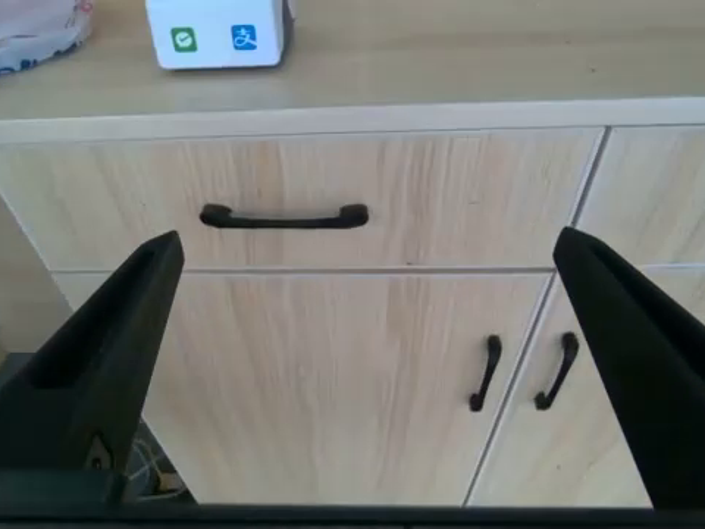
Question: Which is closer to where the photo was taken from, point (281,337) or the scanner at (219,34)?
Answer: scanner at (219,34)

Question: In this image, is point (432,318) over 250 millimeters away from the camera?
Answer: yes

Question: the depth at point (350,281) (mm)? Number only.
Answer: 438

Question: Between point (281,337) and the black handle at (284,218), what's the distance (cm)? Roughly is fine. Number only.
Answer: 17

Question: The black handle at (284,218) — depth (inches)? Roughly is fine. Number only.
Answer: 15

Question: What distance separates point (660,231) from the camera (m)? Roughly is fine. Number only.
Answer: 0.40

